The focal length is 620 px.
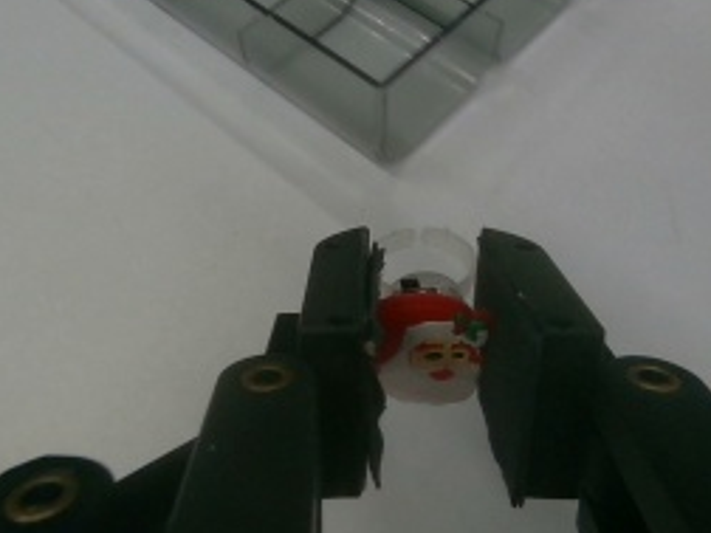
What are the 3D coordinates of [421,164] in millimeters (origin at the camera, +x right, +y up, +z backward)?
(22, 34, -205)

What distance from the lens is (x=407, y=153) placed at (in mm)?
206

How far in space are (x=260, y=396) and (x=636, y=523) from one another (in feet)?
0.138

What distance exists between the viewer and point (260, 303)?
0.604ft

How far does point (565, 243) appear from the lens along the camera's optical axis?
19.1 cm

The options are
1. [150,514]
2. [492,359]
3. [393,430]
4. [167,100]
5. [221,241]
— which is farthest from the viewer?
[167,100]

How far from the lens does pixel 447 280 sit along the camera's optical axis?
0.307 ft

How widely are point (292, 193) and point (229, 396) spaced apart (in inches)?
5.43

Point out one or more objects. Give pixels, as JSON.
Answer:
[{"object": "small Santa ring", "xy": [430, 348]}]

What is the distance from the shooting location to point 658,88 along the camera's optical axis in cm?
21.8

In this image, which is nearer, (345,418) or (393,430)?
(345,418)

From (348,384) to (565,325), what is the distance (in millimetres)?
27

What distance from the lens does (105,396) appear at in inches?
6.79

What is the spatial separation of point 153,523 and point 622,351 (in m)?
0.148

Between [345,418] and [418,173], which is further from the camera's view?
[418,173]

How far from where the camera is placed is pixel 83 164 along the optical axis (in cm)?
20.7

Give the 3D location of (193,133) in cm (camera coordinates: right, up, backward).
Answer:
(-5.6, 4.6, -21.2)

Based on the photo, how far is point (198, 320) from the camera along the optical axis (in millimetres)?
182
